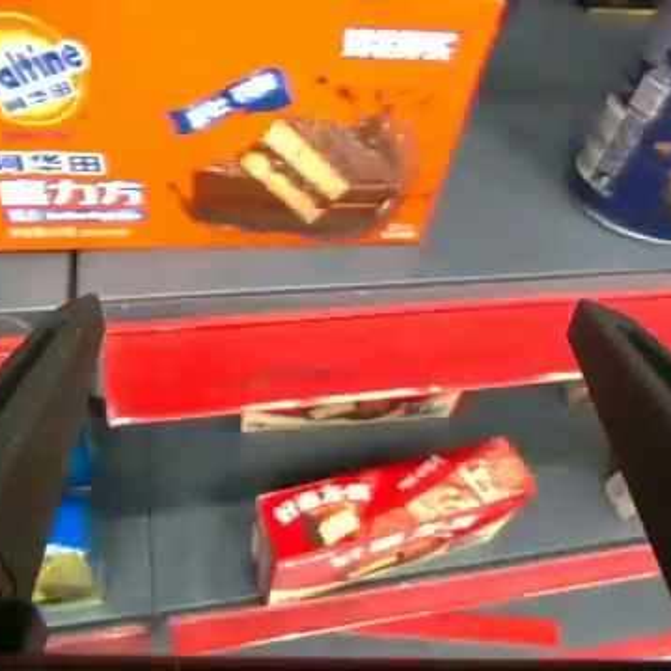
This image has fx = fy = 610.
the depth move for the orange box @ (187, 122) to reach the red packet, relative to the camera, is farther
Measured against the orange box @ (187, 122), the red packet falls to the right in the image.
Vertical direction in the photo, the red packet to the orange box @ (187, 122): up.
